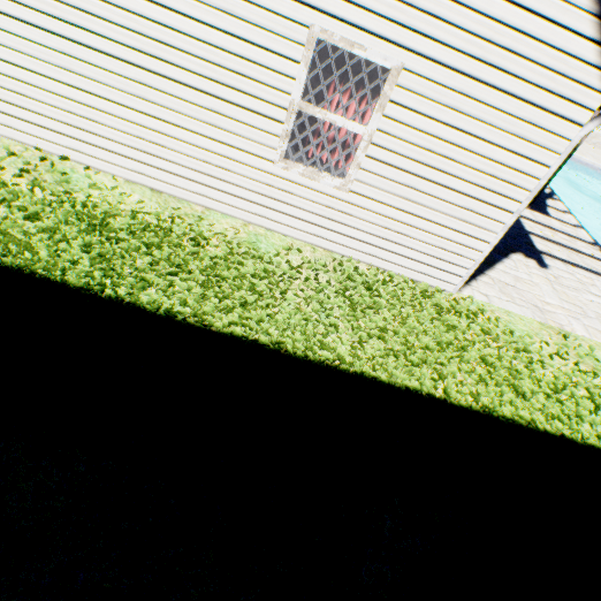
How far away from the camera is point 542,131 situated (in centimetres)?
386

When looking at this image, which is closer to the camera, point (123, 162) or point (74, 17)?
point (74, 17)

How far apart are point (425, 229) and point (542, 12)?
2.52 m

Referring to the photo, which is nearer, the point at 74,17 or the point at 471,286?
the point at 74,17

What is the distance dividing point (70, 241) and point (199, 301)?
150cm

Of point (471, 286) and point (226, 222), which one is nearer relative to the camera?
point (226, 222)

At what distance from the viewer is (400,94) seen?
3.86 metres

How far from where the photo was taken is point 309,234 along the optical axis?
5277 millimetres

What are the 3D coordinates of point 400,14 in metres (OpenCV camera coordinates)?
(0.97, -2.79, 3.38)

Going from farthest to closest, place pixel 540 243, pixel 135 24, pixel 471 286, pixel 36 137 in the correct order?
pixel 540 243, pixel 471 286, pixel 36 137, pixel 135 24

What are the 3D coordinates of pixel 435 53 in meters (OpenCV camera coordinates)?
(1.38, -2.52, 3.55)

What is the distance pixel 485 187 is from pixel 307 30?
8.89ft

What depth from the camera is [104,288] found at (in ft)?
11.9

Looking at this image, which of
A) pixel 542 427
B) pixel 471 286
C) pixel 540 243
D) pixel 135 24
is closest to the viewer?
pixel 135 24

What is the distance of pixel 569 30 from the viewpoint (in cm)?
323

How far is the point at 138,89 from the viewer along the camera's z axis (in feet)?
14.1

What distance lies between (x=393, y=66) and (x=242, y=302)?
117 inches

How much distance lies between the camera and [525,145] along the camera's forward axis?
398 centimetres

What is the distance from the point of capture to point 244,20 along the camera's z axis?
12.0 ft

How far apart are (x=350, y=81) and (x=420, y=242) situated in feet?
7.44

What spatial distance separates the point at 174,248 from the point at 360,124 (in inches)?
104

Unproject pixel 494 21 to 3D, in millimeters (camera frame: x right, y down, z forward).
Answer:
(1865, -2687, 3288)

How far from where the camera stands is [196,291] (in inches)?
158
